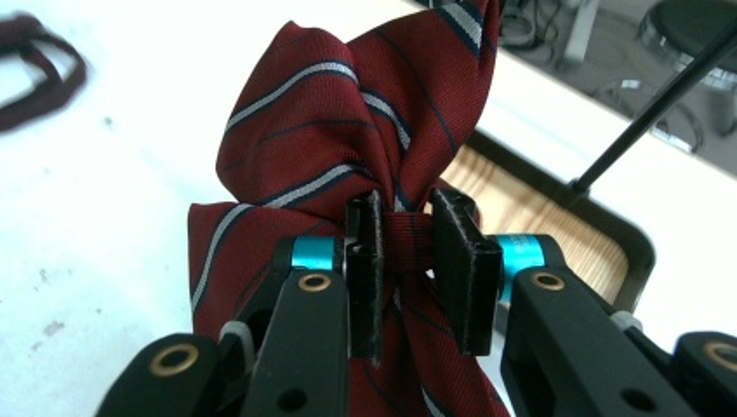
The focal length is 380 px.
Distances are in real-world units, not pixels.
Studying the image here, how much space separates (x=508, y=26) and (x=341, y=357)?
168.2 cm

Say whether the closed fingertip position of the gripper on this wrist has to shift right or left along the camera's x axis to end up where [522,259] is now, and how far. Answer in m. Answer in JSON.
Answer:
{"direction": "right", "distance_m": 0.023}

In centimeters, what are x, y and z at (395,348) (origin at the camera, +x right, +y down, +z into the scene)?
(0.7, 3.4, 9.1)

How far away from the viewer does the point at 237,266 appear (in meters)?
0.097

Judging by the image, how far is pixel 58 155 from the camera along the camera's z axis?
24.7 centimetres

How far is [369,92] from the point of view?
0.302 feet

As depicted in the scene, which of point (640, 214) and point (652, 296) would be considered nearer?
point (652, 296)

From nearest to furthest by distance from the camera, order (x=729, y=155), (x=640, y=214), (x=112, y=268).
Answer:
(x=112, y=268) < (x=640, y=214) < (x=729, y=155)

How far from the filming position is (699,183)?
0.288m

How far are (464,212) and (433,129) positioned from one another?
2.0cm

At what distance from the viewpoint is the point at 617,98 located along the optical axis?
45.97 inches

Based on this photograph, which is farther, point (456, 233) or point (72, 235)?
point (72, 235)

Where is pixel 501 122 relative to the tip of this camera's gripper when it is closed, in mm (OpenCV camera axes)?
(97, -74, 187)

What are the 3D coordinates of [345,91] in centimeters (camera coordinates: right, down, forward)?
(-0.5, -2.7, 8.9)

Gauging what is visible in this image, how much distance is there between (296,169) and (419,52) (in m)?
0.040

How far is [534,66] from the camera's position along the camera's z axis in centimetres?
136.6

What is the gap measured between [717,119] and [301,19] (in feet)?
5.149

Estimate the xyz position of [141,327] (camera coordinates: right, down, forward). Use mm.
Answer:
(-119, 63, 197)

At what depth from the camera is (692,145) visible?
1.077 m

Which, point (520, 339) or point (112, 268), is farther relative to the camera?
point (112, 268)

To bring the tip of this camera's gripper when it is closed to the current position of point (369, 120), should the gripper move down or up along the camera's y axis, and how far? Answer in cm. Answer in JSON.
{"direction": "up", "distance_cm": 2.7}

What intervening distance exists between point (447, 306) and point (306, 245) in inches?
1.33

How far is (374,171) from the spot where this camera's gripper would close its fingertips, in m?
0.028

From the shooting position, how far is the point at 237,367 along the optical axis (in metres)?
0.058

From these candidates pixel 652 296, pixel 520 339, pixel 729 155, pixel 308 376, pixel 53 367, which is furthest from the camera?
pixel 729 155

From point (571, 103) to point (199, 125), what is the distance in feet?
1.010

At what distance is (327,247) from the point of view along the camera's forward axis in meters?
0.077
